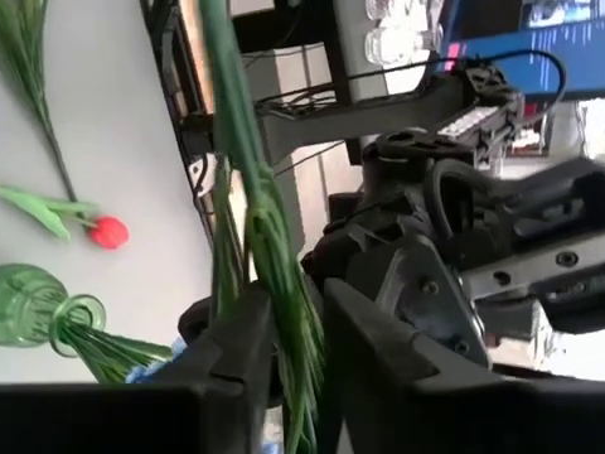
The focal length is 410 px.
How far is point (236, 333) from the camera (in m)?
0.07
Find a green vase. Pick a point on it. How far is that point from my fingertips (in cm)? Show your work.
Where the fingertips would meet: pixel (299, 299), depth ≈ 10.9 cm
Green vase: pixel (22, 304), depth ≈ 34.3 cm
Forward = object depth − fingertip depth = 34.3 − 10.9 = 23.4 cm
Right of the fingertips ≈ -21.2 cm
Down from the fingertips ≈ 4.4 cm
Straight-line distance = √(forward² + right² + down²) = √(23.4² + (-21.2)² + 4.4²) = 31.9 cm
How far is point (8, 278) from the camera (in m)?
0.36
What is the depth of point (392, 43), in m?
0.86
